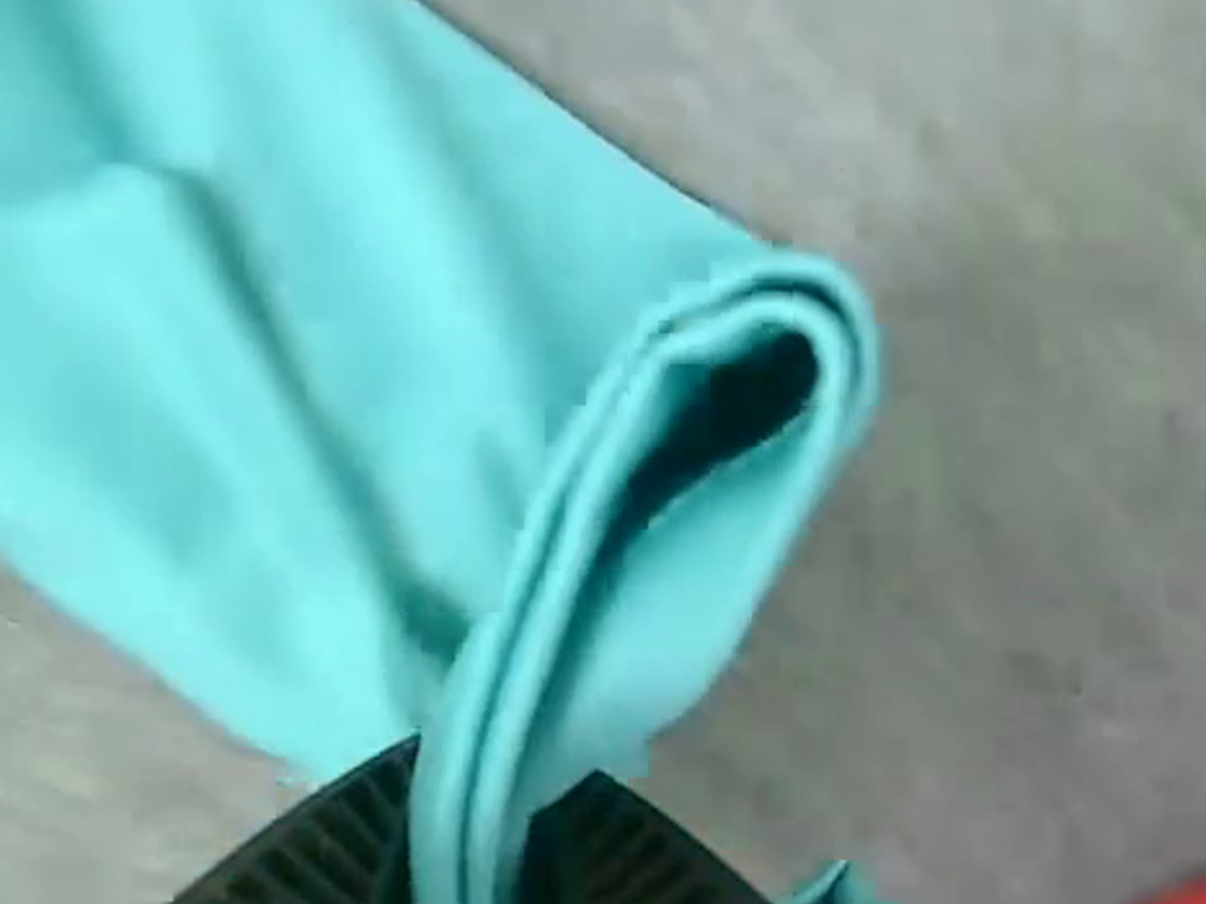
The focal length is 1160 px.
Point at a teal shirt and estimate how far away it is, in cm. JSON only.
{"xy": [213, 339], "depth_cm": 20.7}
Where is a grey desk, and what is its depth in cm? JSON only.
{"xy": [1114, 339], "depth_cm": 24.3}
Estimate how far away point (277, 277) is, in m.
0.210
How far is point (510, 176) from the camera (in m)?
0.209
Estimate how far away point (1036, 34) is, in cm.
22.6
